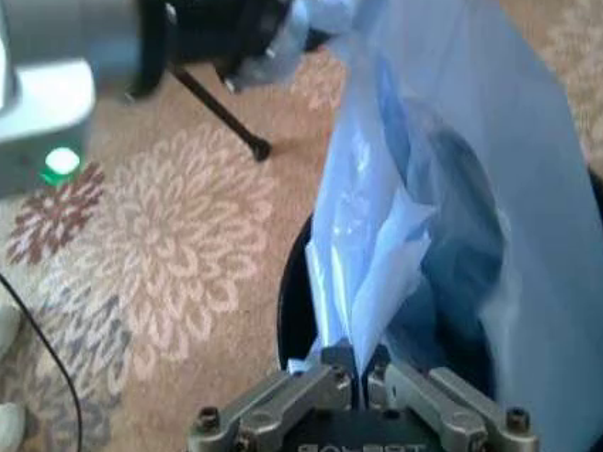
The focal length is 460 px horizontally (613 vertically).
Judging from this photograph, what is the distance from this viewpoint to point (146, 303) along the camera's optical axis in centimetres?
70.7

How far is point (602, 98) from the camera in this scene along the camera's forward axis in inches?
25.20

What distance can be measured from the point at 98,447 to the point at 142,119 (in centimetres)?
57.9

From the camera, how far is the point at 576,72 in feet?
2.232

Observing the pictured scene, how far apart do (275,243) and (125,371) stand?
9.75 inches

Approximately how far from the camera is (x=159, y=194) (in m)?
0.846

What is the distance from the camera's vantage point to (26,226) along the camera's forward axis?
0.947 m

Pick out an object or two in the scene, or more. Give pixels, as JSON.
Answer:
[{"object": "bag", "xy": [474, 142]}]

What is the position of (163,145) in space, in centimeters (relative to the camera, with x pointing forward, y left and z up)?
(93.3, 27.5, 12.3)

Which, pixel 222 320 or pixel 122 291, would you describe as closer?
pixel 222 320

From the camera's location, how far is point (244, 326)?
2.050ft

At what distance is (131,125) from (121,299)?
39.2 cm

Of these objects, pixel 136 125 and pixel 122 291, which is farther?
pixel 136 125

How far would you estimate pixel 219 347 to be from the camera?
61.8 cm

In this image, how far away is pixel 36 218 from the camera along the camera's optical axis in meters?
0.947

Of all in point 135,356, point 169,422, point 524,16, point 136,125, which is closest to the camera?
point 169,422

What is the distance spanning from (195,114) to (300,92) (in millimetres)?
229

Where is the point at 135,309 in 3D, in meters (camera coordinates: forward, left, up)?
(0.708, 0.249, -0.094)
